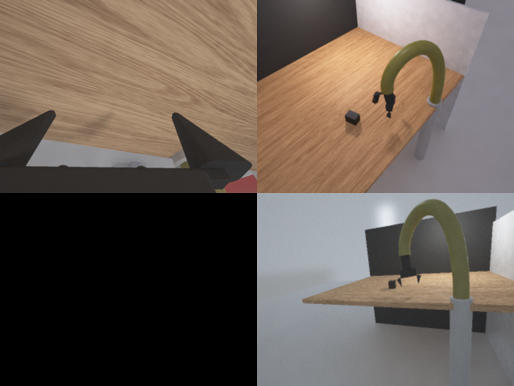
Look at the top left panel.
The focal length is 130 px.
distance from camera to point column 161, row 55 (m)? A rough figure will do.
0.13 meters
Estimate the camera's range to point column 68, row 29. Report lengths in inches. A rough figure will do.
4 inches
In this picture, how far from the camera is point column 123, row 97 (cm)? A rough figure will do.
17 centimeters
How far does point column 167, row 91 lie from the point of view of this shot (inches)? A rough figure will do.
6 inches
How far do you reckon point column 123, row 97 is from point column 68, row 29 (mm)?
93 millimeters
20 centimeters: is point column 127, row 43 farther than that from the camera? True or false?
false
